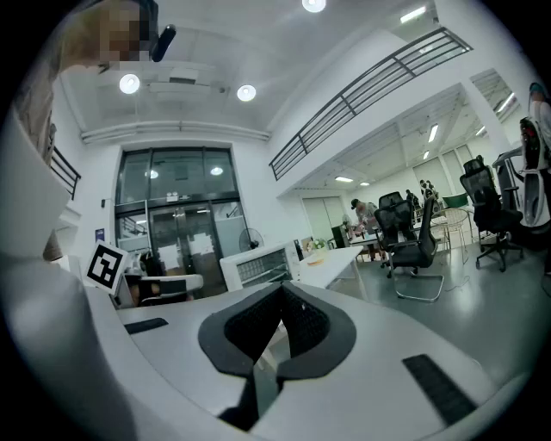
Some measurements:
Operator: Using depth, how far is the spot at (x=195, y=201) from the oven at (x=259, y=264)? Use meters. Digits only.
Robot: 3.09
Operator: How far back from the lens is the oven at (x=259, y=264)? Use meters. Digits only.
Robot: 0.89
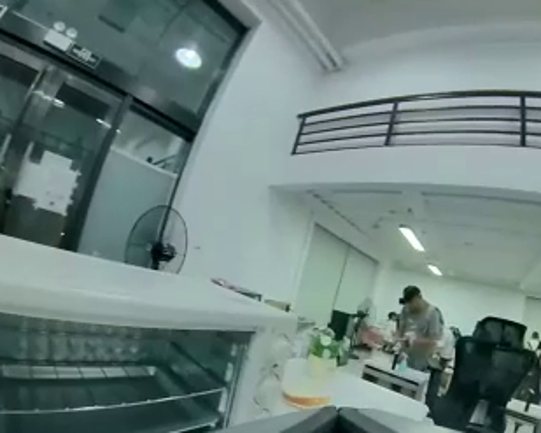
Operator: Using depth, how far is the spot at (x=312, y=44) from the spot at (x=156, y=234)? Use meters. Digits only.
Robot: 3.60
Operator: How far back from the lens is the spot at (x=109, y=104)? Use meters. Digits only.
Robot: 2.72
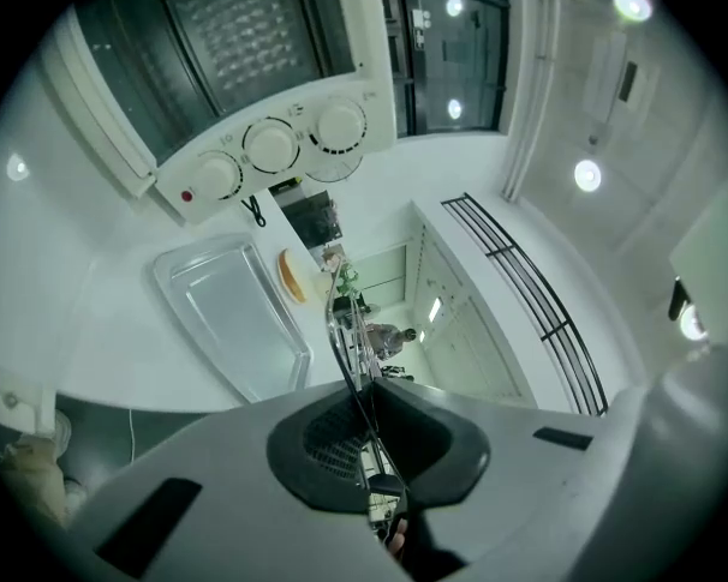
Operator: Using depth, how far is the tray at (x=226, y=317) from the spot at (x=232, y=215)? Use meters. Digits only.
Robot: 0.20
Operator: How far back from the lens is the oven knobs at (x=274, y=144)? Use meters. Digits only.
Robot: 0.12
